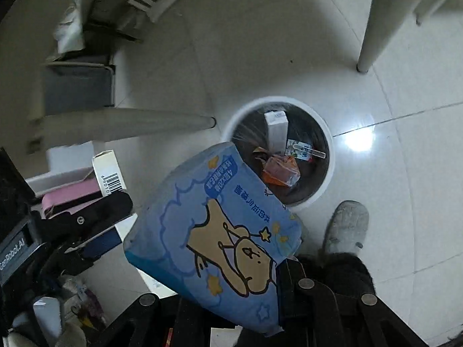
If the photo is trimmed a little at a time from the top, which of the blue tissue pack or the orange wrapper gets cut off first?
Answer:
the orange wrapper
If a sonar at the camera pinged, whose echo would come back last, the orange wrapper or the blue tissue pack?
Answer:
the orange wrapper
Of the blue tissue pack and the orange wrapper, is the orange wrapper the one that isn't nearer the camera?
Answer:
yes
